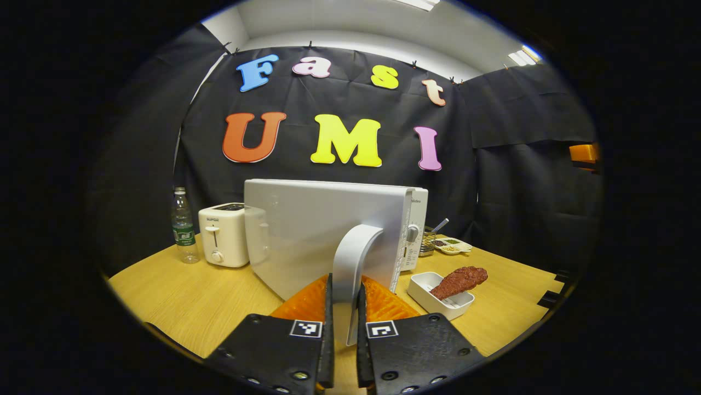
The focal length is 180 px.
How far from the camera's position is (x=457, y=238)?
0.921 metres

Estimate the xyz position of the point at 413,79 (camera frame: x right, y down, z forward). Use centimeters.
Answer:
(43.7, -91.8, 83.5)

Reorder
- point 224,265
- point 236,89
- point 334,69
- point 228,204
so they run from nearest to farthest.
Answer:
point 224,265, point 228,204, point 236,89, point 334,69

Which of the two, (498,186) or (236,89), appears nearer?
(236,89)

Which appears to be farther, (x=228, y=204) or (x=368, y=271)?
(x=228, y=204)

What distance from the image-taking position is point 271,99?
26.34 inches

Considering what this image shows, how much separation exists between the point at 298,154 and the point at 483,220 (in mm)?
1146

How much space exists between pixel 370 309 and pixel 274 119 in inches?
33.79

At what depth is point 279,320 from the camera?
63mm

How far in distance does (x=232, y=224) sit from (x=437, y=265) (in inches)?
21.85

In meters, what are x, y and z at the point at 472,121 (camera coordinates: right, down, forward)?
(0.877, -0.630, 0.870)

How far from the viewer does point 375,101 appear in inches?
31.40

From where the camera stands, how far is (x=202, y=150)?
0.563 m

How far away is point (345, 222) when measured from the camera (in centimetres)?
13.6

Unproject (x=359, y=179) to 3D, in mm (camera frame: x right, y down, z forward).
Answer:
(56, -113, 807)

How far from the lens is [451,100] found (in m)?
0.886

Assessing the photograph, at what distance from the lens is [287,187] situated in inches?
7.02

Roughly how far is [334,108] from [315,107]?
9.8 centimetres

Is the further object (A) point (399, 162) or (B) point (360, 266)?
(A) point (399, 162)

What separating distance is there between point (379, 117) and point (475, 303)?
0.939 metres

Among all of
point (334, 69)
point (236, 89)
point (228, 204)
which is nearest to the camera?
point (228, 204)

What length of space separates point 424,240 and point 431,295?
1.028ft

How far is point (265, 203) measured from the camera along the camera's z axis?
210 mm
